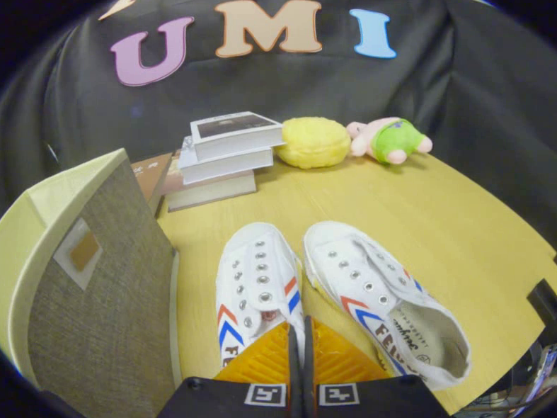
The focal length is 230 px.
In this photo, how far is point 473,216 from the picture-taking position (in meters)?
0.296

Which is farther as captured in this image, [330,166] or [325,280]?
[330,166]

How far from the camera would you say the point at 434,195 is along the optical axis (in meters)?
0.354

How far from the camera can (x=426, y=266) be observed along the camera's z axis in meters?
0.240

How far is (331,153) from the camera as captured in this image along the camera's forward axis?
1.424 feet

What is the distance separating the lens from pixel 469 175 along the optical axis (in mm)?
714

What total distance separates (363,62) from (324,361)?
3.094 ft

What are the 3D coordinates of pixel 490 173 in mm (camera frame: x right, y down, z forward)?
(809, -192, 615)

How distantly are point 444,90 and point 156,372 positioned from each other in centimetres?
120.1

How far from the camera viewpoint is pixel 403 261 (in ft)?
0.830

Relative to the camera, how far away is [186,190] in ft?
1.232

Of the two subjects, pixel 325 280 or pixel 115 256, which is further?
pixel 325 280

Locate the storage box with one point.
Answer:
[95, 302]

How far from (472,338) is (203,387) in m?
0.268

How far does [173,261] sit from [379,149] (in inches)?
17.62

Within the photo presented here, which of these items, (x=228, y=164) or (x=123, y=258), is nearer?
(x=123, y=258)

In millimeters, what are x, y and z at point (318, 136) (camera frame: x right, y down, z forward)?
(74, -163, 426)

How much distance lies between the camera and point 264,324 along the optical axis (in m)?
0.137
